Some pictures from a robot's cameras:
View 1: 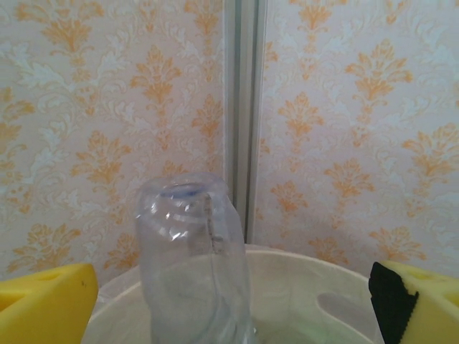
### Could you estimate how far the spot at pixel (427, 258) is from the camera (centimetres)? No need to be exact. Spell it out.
thirty-one centimetres

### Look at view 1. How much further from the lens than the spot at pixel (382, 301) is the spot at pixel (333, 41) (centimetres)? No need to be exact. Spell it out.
twenty centimetres

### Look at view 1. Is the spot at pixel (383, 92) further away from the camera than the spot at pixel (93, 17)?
yes

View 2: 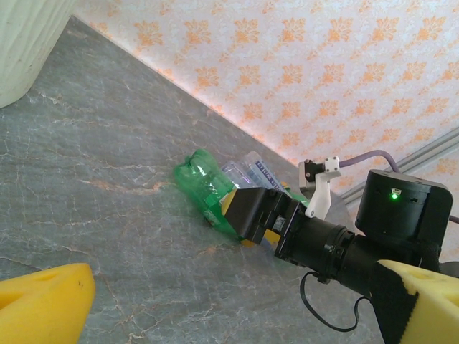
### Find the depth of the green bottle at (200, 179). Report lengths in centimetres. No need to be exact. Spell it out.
thirty-seven centimetres

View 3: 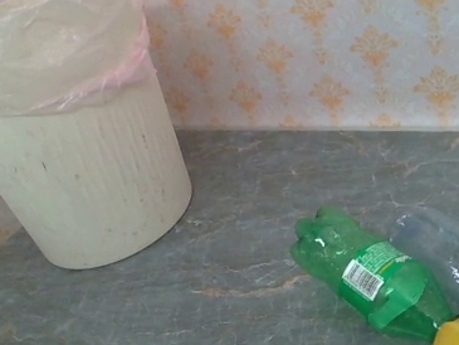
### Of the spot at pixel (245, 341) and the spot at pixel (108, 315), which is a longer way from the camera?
the spot at pixel (108, 315)

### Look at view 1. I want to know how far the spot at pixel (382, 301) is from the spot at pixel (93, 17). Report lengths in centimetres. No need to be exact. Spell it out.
twenty-five centimetres

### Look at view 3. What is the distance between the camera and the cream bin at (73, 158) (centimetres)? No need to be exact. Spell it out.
fifty centimetres

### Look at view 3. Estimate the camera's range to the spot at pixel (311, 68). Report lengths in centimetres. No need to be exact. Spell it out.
seventy centimetres

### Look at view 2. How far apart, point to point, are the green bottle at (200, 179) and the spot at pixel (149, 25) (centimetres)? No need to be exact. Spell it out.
thirty-five centimetres

